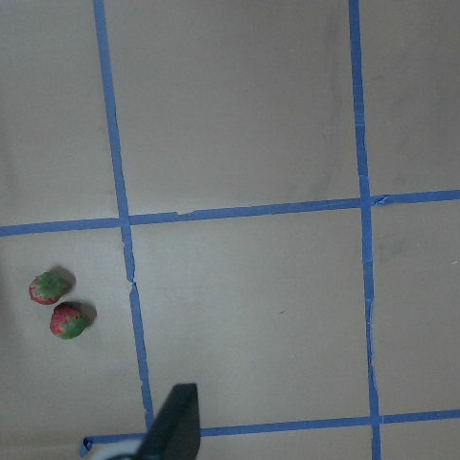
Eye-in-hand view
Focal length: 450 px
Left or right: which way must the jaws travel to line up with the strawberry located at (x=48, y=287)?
left

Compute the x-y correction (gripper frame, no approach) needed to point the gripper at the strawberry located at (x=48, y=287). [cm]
26.0 to the left, 2.6 down

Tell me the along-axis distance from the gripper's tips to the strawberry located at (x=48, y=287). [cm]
27.2

